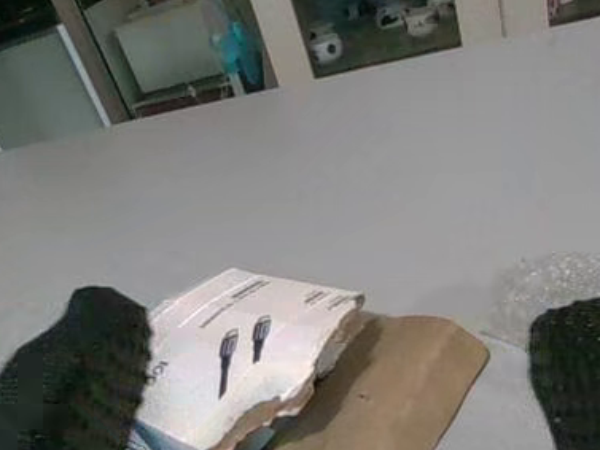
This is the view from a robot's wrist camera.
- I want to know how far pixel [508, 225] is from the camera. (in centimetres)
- approx. 34.6 centimetres
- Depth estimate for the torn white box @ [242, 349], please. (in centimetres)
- approx. 27.2 centimetres
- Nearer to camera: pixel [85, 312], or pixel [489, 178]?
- pixel [85, 312]
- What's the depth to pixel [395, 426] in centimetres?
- approx. 23.9 centimetres
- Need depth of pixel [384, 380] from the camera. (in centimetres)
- approx. 26.2 centimetres
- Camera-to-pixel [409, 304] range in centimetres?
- approx. 31.0 centimetres
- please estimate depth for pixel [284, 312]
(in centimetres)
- approx. 28.6 centimetres
